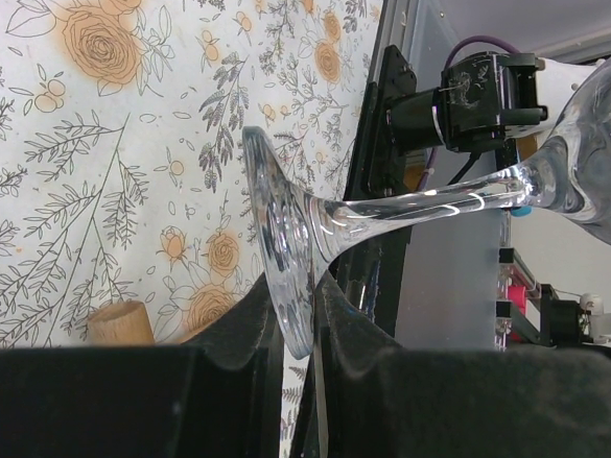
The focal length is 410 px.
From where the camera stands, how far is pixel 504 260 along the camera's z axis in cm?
79.2

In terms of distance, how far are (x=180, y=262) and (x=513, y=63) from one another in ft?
1.10

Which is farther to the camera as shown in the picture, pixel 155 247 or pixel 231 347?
pixel 155 247

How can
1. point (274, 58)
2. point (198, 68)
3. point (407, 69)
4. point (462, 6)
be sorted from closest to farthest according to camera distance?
1. point (198, 68)
2. point (274, 58)
3. point (407, 69)
4. point (462, 6)

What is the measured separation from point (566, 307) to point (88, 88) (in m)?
0.94

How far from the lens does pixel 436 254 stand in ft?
1.83

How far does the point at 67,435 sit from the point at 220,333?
0.183 feet

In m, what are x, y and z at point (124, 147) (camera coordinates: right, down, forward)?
(-0.102, -0.046, 0.229)

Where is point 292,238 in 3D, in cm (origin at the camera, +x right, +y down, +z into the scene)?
(-0.3, 0.3, 11.1)

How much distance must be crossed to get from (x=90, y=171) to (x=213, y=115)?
0.10m

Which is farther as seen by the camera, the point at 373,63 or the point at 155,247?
the point at 373,63

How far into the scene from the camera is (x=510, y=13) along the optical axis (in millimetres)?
637

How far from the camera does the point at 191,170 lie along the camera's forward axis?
263mm

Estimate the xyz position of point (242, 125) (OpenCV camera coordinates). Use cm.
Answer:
(-4.6, -7.6, 29.9)

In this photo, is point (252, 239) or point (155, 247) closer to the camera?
point (155, 247)

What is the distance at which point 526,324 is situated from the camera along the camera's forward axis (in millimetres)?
813

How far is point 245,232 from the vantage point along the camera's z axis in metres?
0.30

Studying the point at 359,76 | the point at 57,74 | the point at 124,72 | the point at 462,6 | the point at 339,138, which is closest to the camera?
the point at 57,74

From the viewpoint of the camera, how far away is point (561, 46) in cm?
68.0

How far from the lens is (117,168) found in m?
0.23

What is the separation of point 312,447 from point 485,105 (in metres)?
0.33

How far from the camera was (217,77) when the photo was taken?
284 millimetres

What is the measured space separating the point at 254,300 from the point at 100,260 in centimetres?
14.5
